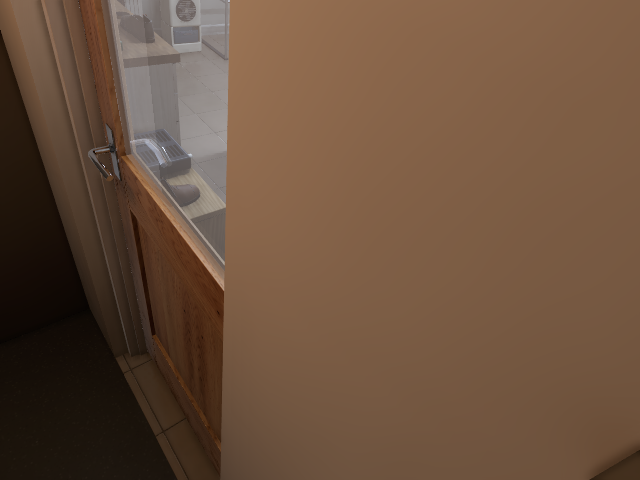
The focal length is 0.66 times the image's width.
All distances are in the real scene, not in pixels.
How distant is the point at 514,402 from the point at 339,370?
14.3cm

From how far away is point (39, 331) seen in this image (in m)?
1.784

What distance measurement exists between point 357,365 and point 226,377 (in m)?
0.319

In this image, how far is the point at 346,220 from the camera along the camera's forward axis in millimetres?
250

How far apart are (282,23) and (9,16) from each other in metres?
1.026

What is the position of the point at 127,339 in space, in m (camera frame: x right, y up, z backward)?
(-0.758, -0.392, -1.680)

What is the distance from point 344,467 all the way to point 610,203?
1.046 feet

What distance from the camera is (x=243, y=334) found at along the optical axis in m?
0.454

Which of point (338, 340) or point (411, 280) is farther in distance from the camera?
point (338, 340)

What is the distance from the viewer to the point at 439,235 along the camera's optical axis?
7.84 inches

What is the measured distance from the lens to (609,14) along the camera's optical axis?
0.402ft

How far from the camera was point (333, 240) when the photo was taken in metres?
0.267

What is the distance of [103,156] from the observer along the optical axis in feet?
3.735

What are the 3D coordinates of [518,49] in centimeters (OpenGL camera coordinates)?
(6.7, 6.5, -14.5)

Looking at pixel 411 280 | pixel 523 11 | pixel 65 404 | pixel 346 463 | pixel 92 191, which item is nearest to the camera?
pixel 523 11

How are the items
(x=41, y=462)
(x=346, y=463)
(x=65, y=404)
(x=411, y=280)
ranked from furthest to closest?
(x=65, y=404)
(x=41, y=462)
(x=346, y=463)
(x=411, y=280)

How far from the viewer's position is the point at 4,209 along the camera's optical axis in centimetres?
140.2

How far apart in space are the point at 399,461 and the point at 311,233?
0.169 meters

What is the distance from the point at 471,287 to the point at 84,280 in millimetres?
1761

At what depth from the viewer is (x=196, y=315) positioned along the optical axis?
106.7 centimetres

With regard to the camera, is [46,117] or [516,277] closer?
[516,277]

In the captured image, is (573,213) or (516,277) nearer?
(573,213)

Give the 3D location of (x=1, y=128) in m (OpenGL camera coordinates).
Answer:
(-0.936, 0.328, -1.253)
